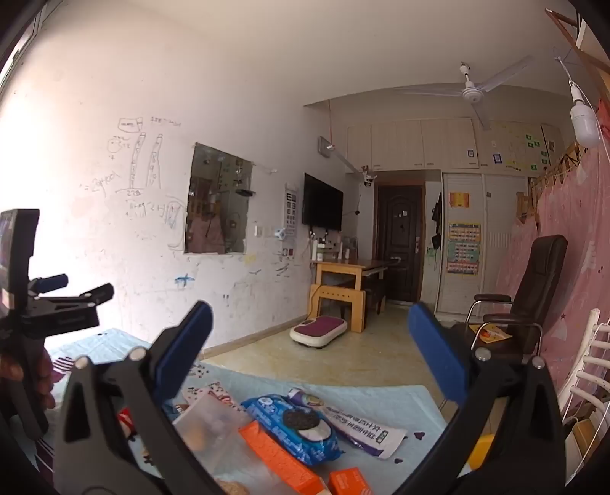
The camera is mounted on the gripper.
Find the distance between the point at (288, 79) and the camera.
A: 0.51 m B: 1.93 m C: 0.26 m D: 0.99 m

B

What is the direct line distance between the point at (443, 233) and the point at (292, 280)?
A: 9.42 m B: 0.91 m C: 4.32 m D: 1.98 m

D

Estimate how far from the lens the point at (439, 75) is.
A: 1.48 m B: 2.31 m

A

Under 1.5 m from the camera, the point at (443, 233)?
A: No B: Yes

A

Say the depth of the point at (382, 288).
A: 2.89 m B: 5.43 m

A

